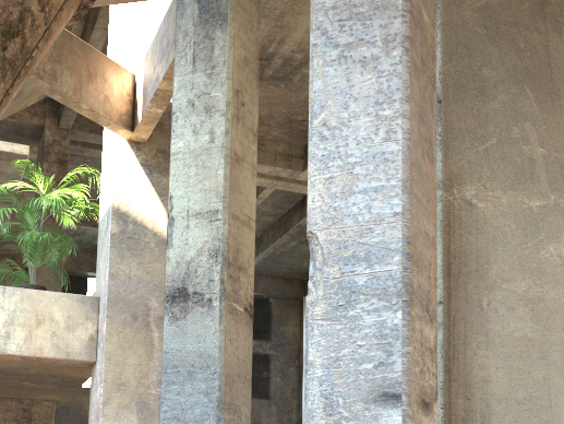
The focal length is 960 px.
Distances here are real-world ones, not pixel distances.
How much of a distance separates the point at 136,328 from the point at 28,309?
1127mm

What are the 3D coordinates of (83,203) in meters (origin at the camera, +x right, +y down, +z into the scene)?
(-2.30, -0.06, 11.70)

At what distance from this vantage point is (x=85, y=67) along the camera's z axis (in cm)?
1024

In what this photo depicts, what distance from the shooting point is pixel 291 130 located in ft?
63.6

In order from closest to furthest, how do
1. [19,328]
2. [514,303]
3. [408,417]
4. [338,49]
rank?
[408,417], [338,49], [514,303], [19,328]

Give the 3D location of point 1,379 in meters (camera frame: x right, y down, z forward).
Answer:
(-4.25, 2.54, 14.82)

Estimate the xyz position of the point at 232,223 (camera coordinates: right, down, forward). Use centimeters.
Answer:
(-23, 6, 468)

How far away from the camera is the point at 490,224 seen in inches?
151

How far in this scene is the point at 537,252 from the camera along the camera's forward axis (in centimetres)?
388

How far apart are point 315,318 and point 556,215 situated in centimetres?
158

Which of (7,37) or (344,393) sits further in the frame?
(7,37)

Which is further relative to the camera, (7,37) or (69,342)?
(69,342)

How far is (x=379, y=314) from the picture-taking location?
8.97 feet

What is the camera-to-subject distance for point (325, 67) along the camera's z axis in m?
3.07

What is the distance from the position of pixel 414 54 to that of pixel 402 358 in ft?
3.13

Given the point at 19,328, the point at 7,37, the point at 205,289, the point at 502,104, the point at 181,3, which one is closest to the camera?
the point at 502,104

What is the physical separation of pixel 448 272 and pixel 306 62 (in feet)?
44.0

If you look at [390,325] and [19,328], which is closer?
[390,325]

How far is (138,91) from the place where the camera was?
10672 mm

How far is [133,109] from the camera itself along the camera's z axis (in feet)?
35.3

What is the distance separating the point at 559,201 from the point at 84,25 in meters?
13.1

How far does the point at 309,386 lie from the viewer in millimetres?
2755

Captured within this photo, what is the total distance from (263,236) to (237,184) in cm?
2052
